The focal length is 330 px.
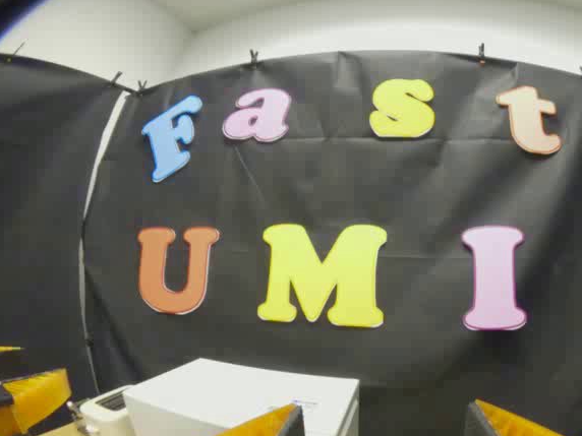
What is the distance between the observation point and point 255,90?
1.068 meters

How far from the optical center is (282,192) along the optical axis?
96.0 centimetres

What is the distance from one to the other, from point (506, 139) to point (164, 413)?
43.83 inches

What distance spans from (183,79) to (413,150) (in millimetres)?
986

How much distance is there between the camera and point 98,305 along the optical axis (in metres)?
1.068

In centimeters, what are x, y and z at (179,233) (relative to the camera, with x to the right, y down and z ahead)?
(-35.6, 3.9, 99.2)

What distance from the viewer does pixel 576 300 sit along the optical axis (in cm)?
55.9

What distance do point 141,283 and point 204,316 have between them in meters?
0.291

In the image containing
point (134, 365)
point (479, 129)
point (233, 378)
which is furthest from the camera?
point (134, 365)

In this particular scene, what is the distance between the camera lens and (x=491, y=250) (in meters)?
0.704

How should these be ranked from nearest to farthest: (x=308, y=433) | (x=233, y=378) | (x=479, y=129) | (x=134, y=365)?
1. (x=308, y=433)
2. (x=233, y=378)
3. (x=479, y=129)
4. (x=134, y=365)

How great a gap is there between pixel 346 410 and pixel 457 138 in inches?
32.97

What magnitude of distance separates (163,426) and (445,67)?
132.3cm

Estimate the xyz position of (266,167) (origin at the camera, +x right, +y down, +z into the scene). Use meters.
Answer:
(-0.081, -0.177, 0.987)

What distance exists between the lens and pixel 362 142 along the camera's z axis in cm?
92.2

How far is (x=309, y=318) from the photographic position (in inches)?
33.06

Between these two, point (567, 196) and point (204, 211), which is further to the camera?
point (204, 211)

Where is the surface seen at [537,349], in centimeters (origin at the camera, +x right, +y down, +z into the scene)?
(60.6, 35.3, 57.2)

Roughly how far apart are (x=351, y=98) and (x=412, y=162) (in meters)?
0.327

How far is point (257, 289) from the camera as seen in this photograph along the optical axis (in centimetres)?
89.5

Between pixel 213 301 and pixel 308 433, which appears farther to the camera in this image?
pixel 213 301

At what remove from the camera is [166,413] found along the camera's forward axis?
439 mm

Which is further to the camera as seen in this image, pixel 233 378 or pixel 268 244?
pixel 268 244
